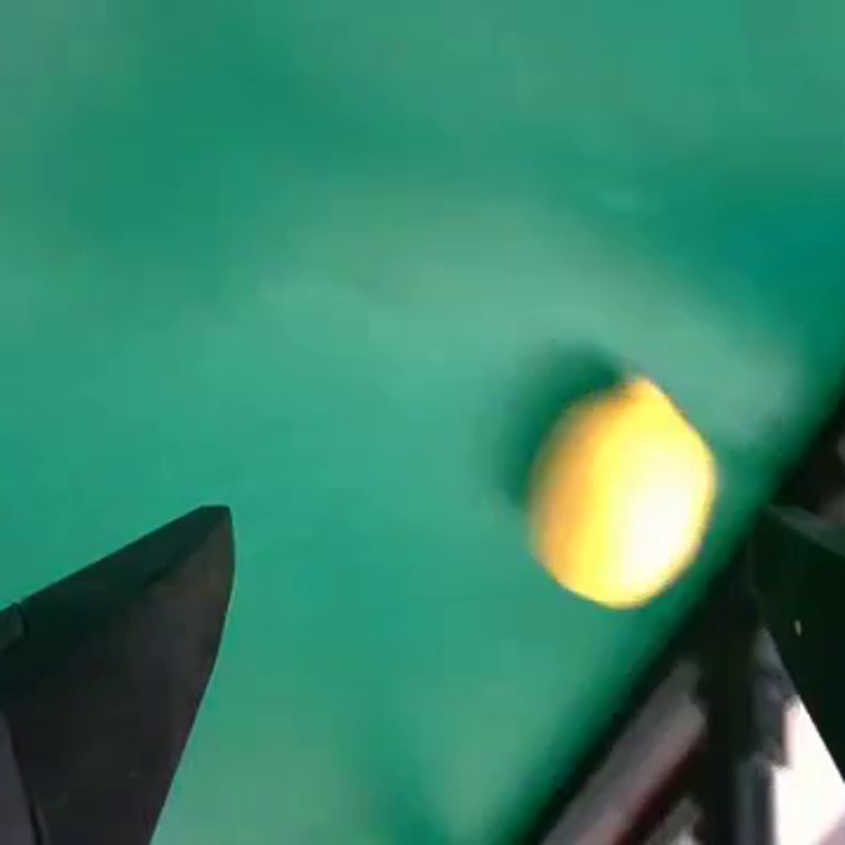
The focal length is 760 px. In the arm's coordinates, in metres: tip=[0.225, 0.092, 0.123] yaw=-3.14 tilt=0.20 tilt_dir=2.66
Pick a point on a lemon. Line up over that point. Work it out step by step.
Lemon: at (618, 491)
Going straight down, the gripper lands at: (401, 289)
Offset right in the image: about 0.056 m
Offset up in the image: about -0.049 m
Image right, in the arm's axes = (cos(yaw), sin(yaw)) = (cos(-3.14), sin(-3.14)) = (-1.000, -0.002)
Image up, in the arm's axes = (-sin(yaw), cos(yaw)) = (0.002, -1.000)
Move = offset right * image right + offset up * image up = 0.056 * (-1.000, -0.002) + (-0.049) * (0.002, -1.000) = (-0.056, 0.049) m
Target = tip + move = (0.225, 0.092) + (-0.056, 0.049) = (0.169, 0.141) m
Distance to move = sqrt((-0.056)^2 + 0.049^2) = 0.074 m
Lined up already (within 0.02 m)? 0.074 >= 0.02, so no
